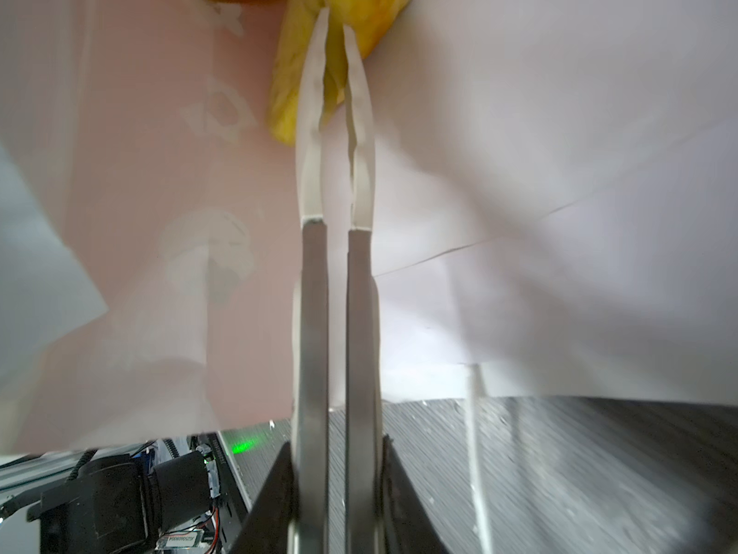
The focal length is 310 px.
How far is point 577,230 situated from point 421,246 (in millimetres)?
57

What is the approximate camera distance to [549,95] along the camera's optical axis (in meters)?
0.106

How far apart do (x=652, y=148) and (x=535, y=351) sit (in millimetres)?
66

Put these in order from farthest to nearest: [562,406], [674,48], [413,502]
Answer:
[562,406]
[674,48]
[413,502]

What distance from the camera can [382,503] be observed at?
0.069 metres

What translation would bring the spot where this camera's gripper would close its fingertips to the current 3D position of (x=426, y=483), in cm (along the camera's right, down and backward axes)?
(3.9, 4.4, -6.2)

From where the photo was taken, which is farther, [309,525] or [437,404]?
[437,404]

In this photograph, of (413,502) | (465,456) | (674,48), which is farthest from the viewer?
(465,456)

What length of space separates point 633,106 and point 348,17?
0.099 metres

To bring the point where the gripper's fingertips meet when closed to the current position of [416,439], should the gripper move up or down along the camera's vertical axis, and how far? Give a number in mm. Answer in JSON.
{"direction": "down", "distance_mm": 25}

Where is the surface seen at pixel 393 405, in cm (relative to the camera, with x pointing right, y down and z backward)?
(1.2, 6.5, -16.8)

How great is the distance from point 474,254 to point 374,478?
8.8 centimetres

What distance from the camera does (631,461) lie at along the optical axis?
0.104 meters

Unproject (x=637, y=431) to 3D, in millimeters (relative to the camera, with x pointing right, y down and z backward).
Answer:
(81, 44, -102)

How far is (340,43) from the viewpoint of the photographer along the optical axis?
0.387 ft

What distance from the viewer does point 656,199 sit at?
0.094 m

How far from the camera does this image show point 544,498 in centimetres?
12.0

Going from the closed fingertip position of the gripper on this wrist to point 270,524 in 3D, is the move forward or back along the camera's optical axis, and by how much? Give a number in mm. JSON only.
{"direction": "back", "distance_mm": 35}

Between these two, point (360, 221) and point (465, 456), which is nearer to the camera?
point (360, 221)

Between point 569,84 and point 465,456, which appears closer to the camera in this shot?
point 569,84

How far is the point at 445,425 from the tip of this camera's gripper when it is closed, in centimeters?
7.1

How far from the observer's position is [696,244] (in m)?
0.091

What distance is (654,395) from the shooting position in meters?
0.099

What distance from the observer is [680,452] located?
9.7 centimetres

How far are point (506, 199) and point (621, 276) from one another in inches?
1.60

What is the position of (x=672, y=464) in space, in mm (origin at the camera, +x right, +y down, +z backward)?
(86, 50, -98)
